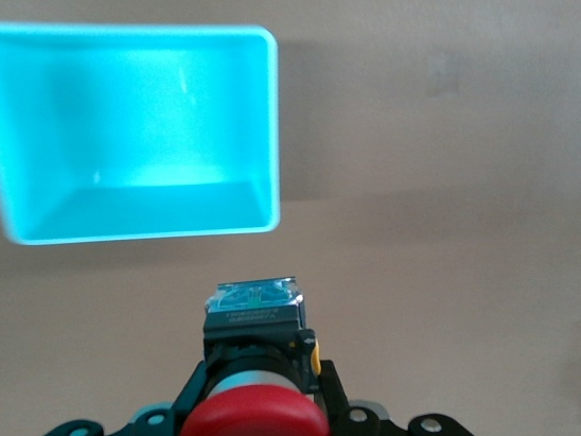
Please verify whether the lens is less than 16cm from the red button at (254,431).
Yes.
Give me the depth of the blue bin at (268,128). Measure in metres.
0.22m.
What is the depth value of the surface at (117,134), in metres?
0.27m.
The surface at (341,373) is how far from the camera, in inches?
15in.
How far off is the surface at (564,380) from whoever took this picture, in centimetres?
43cm.
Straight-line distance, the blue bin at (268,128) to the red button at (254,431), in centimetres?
16cm.
